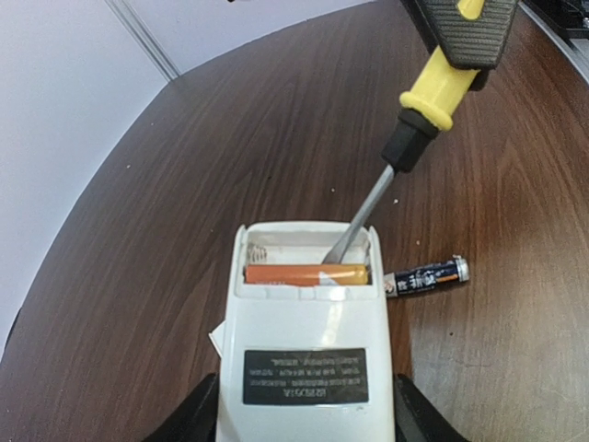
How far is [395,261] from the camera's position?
0.479 feet

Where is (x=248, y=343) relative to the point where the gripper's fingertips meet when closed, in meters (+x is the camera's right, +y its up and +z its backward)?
(-0.017, 0.018, 0.003)

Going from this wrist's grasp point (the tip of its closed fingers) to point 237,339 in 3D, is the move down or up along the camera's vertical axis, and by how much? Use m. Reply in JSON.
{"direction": "up", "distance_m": 0.019}

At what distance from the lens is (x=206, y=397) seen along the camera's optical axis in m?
0.076

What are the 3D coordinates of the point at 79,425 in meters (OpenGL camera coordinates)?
(-0.176, -0.155, -0.168)

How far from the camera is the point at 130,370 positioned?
7.01 inches

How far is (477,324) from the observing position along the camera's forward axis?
0.111 meters

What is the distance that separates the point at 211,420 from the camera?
0.078 m

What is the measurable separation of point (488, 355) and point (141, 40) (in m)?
0.840

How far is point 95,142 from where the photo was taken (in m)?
0.517

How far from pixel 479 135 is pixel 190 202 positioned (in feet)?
0.758

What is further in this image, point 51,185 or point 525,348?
point 51,185

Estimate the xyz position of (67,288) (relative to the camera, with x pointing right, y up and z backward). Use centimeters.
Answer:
(-28.0, -7.0, -29.4)

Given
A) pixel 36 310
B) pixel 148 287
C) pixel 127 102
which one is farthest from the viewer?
pixel 127 102

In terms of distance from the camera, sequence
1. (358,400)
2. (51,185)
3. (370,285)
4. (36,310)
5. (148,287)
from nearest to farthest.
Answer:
(358,400) → (370,285) → (148,287) → (36,310) → (51,185)

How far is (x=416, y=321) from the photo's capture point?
12.5cm

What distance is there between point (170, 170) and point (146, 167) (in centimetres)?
7.6

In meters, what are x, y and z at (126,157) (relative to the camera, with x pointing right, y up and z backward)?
(-0.287, 0.120, -0.443)

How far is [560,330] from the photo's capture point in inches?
3.61

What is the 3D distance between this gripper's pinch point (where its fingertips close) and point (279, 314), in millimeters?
28

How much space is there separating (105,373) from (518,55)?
42.3 cm

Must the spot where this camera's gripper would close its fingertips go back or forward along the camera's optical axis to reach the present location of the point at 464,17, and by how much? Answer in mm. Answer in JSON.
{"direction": "back", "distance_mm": 25}

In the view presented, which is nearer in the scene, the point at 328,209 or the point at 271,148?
the point at 328,209

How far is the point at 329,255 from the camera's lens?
0.116 meters

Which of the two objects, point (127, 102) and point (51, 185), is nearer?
point (51, 185)

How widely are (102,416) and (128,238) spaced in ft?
0.573

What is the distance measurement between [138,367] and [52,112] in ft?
1.797
